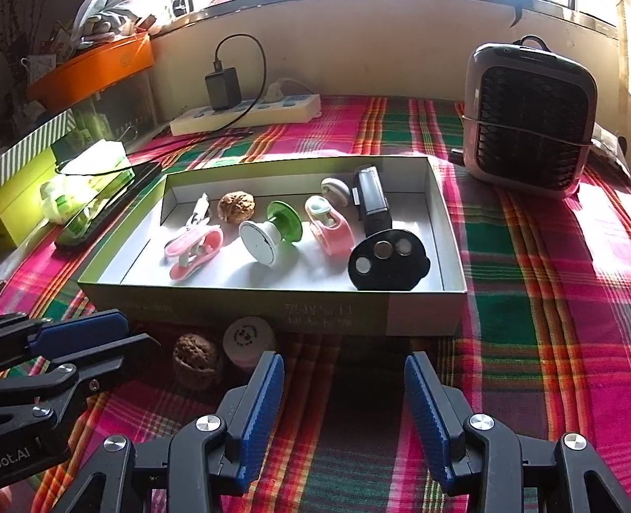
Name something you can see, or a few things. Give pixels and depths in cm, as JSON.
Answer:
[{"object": "shallow cardboard box", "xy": [385, 312], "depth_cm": 15.3}, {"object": "white round puck", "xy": [248, 338], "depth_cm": 15.9}, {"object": "charger", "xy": [224, 89], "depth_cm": 46.3}, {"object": "small grey heater", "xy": [530, 118], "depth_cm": 20.6}]

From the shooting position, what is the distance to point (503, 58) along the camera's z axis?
7.58 inches

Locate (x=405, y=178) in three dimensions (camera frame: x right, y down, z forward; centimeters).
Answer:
(7.2, -6.4, 25.4)

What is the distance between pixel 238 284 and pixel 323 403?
0.331ft

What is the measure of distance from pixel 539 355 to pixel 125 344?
0.679ft

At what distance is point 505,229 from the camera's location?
22.4 centimetres

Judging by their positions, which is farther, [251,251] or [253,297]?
[251,251]

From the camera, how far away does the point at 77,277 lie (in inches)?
10.03

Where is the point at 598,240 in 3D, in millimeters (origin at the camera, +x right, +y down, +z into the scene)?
(240, -19, 202)

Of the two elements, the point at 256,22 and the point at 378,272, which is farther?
the point at 256,22

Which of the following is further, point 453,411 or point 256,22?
point 256,22

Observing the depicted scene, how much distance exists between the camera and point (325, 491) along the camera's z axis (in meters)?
0.114

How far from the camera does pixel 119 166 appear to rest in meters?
0.386

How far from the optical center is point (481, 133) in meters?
0.241

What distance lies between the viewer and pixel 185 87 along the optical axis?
1.906ft

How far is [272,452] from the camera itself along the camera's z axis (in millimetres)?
131

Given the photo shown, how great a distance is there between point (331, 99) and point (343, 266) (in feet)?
1.394

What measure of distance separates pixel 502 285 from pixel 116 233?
0.282 meters
